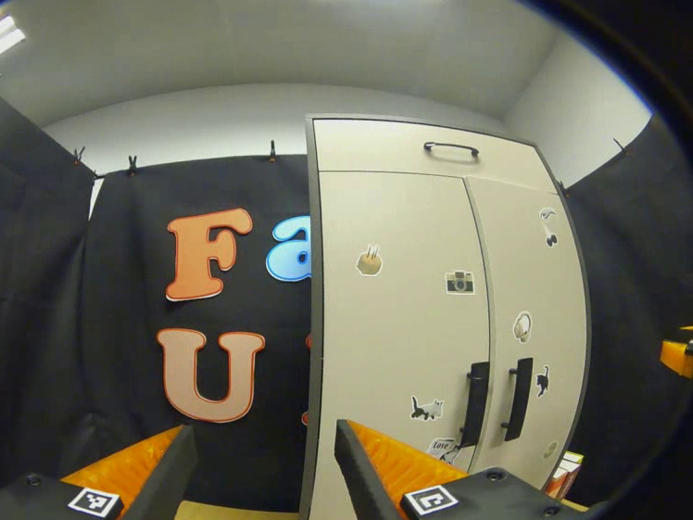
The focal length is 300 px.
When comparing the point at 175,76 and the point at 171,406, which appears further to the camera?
the point at 175,76

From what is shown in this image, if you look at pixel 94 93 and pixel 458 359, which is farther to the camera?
pixel 94 93

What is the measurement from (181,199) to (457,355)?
990mm

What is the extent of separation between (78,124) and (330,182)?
249.5 cm

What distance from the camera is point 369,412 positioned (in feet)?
1.199

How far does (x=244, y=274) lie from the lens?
85.4 cm

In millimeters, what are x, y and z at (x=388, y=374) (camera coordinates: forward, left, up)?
(385, -67, -177)

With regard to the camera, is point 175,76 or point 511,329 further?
point 175,76

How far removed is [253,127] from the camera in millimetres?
1555

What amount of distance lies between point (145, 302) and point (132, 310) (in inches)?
2.31

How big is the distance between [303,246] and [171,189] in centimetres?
55.4

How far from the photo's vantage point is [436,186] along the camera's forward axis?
0.495 meters

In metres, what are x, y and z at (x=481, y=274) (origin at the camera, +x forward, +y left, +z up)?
(0.446, -0.221, -0.020)

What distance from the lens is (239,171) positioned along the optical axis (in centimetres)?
98.4

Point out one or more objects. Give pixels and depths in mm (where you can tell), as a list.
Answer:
- shoe cabinet [411,342]: 402 mm
- dark vertical handle [476,404]: 347 mm
- matching handle [518,398]

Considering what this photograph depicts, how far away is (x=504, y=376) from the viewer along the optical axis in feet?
1.303

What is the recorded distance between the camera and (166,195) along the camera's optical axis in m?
0.911

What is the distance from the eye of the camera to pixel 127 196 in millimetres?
873
